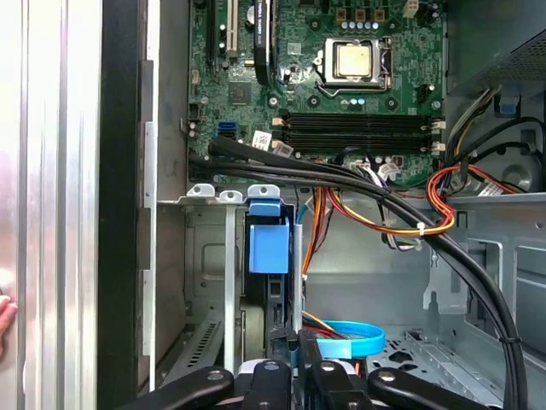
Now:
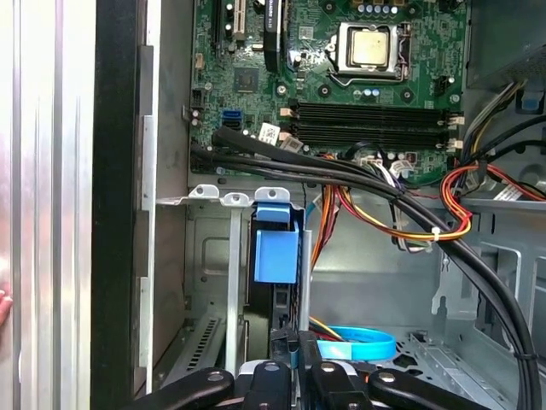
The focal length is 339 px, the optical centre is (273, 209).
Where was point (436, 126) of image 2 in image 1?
[420, 131]
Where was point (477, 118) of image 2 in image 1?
[458, 122]
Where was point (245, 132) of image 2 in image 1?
[240, 141]
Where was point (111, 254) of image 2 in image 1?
[116, 248]
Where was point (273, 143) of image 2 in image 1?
[265, 149]
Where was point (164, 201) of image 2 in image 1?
[164, 200]
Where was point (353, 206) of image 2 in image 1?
[343, 206]
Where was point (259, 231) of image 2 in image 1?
[253, 226]
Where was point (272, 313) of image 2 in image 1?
[267, 303]
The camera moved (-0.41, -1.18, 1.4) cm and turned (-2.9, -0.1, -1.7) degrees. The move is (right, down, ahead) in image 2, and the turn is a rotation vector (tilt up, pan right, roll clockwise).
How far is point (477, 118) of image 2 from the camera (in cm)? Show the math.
In image 1: (458, 122)
Lens distortion: small
Without the rotation = (458, 122) rotated by (2.9, 0.1, 1.7) degrees = (464, 109)
Shift in x = 464 - 477 = -13 px
Pixels from centre = 464 - 273 = 191 px
Depth = (focal length * move right - pixels from centre * move ahead) / shift = (339 * (-0.41) - 191 * 1.4) / (-13) = (-138.99 - 267.4) / (-13) = -406.39 / (-13) = 31.3 cm
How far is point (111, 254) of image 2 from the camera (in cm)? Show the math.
In image 1: (116, 248)
Lens distortion: small
Without the rotation = (116, 248) rotated by (2.9, 0.1, 1.7) degrees = (117, 226)
Shift in y = 226 - 254 = -28 px
Pixels from centre = 226 - 209 = 17 px
Depth = (focal length * move down - pixels from centre * move ahead) / shift = (339 * (-1.18) - 17 * 1.4) / (-28) = (-400.02 - 23.8) / (-28) = -423.82 / (-28) = 15.1 cm
